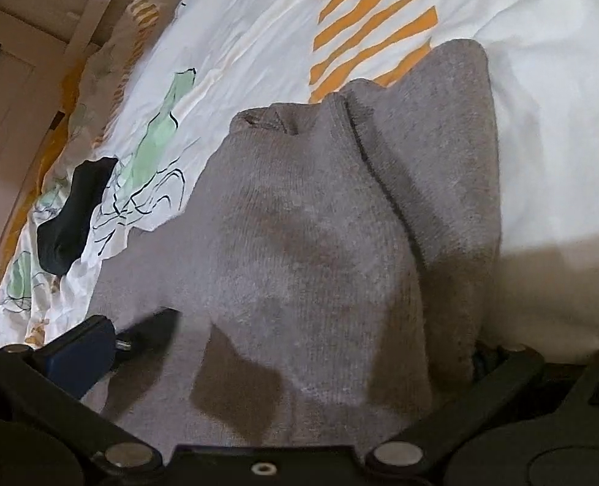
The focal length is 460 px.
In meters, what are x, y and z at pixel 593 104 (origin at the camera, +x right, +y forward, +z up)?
(0.082, 0.103, 0.036)

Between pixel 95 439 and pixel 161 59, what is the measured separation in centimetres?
79.8

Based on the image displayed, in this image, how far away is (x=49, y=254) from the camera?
0.80 metres

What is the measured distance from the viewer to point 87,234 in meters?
0.77

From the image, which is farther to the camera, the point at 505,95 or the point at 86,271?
the point at 86,271

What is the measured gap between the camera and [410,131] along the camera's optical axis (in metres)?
0.14

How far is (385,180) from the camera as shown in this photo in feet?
0.46

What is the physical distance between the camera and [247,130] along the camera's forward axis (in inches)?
7.41

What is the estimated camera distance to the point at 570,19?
0.12m

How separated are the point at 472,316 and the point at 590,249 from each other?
0.03 m

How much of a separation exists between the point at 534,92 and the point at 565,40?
0.070 ft

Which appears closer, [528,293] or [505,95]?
[528,293]

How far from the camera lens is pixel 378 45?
219mm

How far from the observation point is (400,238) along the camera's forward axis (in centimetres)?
12.4

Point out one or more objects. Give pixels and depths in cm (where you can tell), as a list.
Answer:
- dark sock (78, 212): 76.5 cm
- sweater (323, 243)

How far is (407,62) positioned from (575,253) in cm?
12.9

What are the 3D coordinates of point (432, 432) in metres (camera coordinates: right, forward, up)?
(0.021, 0.065, -0.030)

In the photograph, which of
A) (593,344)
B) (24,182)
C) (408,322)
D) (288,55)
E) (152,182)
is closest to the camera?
(593,344)
